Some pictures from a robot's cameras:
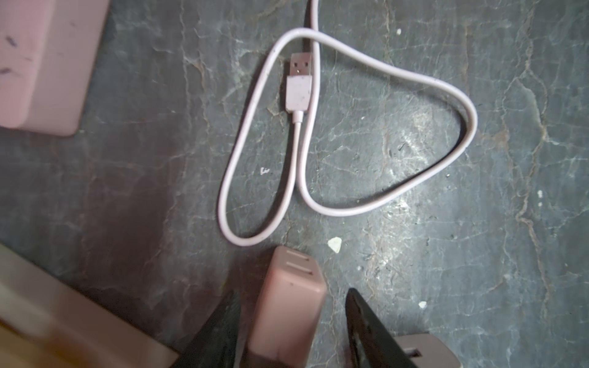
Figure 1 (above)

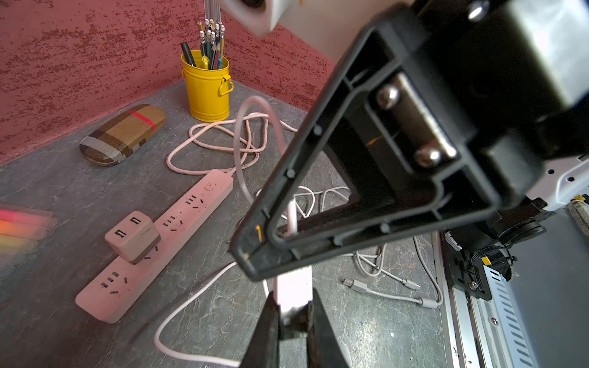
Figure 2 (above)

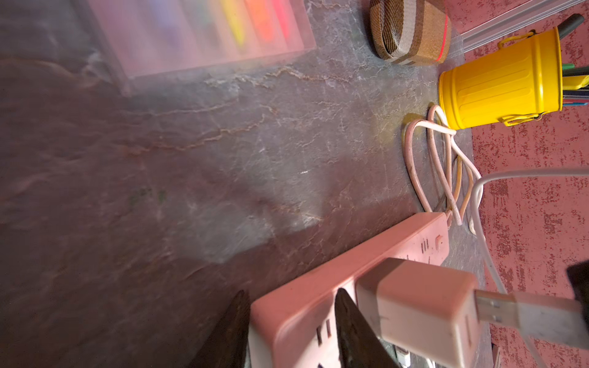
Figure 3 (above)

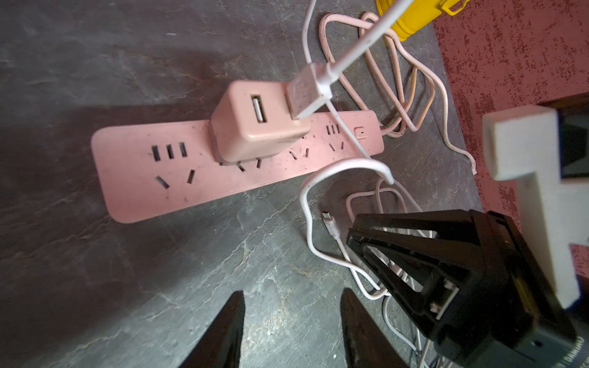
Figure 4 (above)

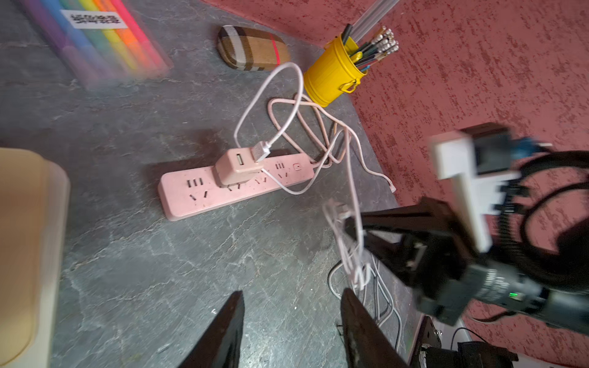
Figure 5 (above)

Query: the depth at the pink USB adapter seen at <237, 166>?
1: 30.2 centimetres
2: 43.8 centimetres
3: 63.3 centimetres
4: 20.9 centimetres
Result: 4
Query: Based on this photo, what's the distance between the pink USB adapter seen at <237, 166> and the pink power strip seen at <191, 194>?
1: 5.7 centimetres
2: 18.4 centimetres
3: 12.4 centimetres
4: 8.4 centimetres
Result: 1
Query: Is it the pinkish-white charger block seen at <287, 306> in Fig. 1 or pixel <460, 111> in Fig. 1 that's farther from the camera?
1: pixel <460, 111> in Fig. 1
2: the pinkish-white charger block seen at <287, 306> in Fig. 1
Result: 1
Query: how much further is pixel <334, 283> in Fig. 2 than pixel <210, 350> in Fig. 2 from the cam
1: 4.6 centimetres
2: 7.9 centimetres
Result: 2
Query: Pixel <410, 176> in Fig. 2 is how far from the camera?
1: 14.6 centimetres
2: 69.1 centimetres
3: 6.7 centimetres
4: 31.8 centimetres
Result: 3
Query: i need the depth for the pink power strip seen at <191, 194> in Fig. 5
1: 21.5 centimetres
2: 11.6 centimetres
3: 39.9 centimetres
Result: 1
